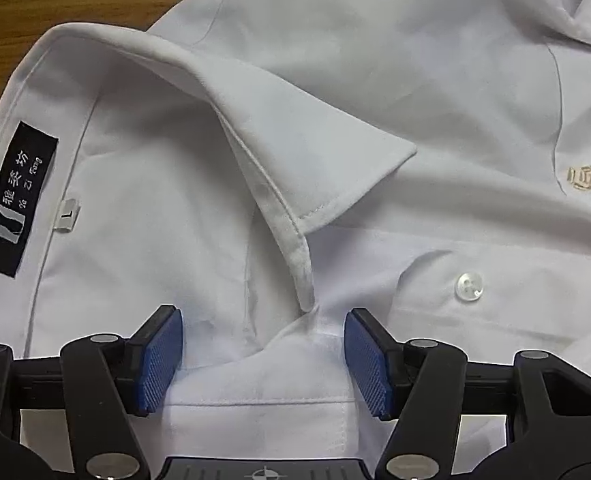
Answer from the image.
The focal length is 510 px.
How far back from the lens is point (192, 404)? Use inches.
4.6 inches

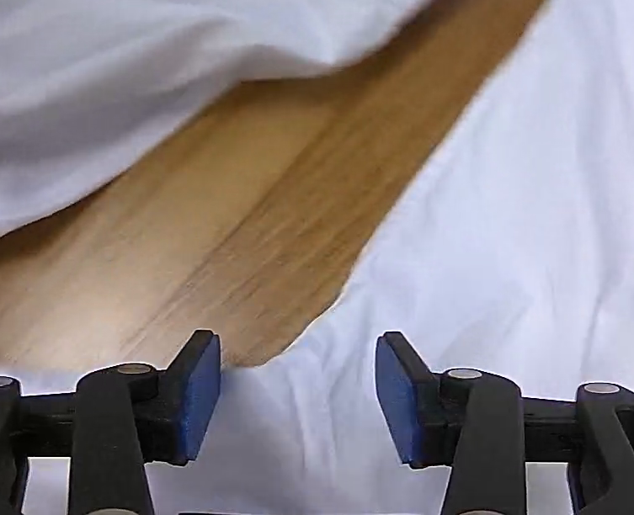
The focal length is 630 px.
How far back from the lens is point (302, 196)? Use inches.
9.2 inches

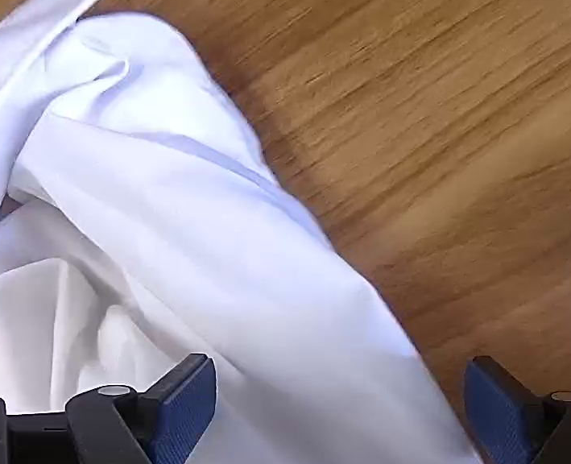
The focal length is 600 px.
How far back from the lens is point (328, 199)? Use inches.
10.0 inches

